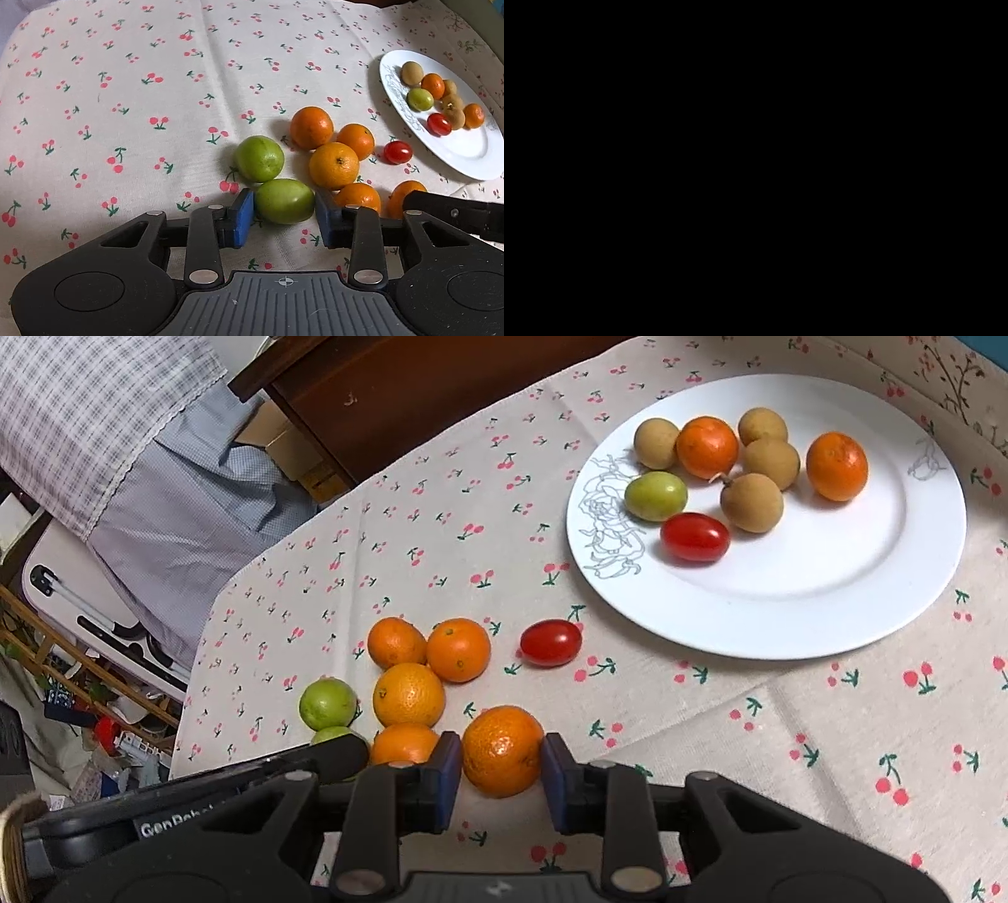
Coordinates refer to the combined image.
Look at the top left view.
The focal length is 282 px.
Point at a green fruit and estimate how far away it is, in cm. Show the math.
Position in the image: (283, 200)
Opposite edges: (284, 178), (284, 224)
Apparent span = 224 - 178 = 46 px
Actual span ≈ 2.5 cm
Depth = focal length * actual span / apparent span = 282 * 2.5 / 46 = 15.3 cm
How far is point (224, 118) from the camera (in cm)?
20.3
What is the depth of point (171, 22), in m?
0.254
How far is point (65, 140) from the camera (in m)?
0.149
